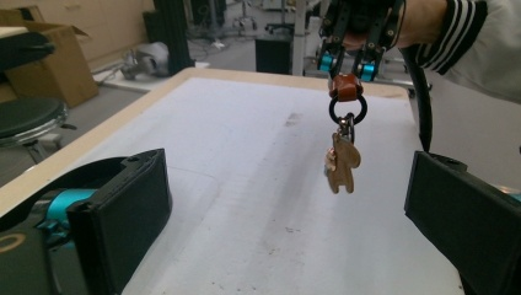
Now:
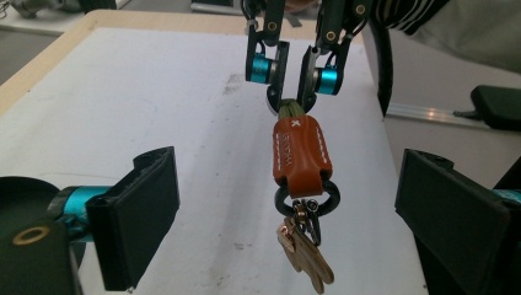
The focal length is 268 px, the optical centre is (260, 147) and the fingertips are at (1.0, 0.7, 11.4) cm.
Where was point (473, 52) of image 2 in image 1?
[498, 88]
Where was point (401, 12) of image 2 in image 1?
[431, 54]
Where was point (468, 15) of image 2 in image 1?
[486, 59]
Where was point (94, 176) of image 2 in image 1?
[182, 169]
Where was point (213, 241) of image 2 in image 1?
[268, 223]
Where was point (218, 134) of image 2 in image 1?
[278, 152]
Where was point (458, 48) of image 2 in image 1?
[485, 85]
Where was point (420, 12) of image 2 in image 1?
[447, 55]
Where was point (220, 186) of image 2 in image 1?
[277, 187]
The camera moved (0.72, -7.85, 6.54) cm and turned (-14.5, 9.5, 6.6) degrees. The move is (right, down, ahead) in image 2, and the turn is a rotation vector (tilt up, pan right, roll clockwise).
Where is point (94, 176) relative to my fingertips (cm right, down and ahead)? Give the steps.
Same point in image 1: (182, 169)
Lens distortion: small
With the camera's turn undone = (182, 169) rotated by (14.5, -9.5, -6.6) degrees = (129, 112)
Parallax in y = 112 - 176 = -64 px
Pixels from centre = 112 - 147 = -35 px
Depth = (focal length * move down - pixels from centre * move ahead) / parallax = (268 * (-7.85) - (-35) * 6.54) / (-64) = (-2103.8 - (-228.9)) / (-64) = -1874.9 / (-64) = 29.3 cm
Right of the camera ≈ -18.5 cm
Down from the camera ≈ 3.2 cm
Offset = (right, down, depth) - fingertips = (-18.5, 3.2, 29.3) - (1.0, 0.7, 11.4) = (-19.5, 2.5, 17.9) cm
Between the fingers? no
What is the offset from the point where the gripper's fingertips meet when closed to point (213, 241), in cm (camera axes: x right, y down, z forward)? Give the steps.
Same point in image 1: (268, 223)
Lens distortion: small
With the camera's turn undone = (268, 223) rotated by (14.5, -9.5, -6.6) degrees = (228, 155)
Parallax in y = 155 - 241 = -86 px
Pixels from centre = 155 - 147 = 8 px
Depth = (focal length * move down - pixels from centre * move ahead) / parallax = (268 * (-7.85) - 8 * 6.54) / (-86) = (-2103.8 - 52.32) / (-86) = -2156.12 / (-86) = 25.1 cm
Right of the camera = (x - centre x) * depth / focal length = (213 - 260) * 25.1 / 268 = -4.4 cm
Down from the camera = (y - centre y) * depth / focal length = (241 - 147) * 25.1 / 268 = 8.8 cm
Offset = (right, down, depth) - fingertips = (-4.4, 8.8, 25.1) - (1.0, 0.7, 11.4) = (-5.4, 8.1, 13.7) cm
Between the fingers? no
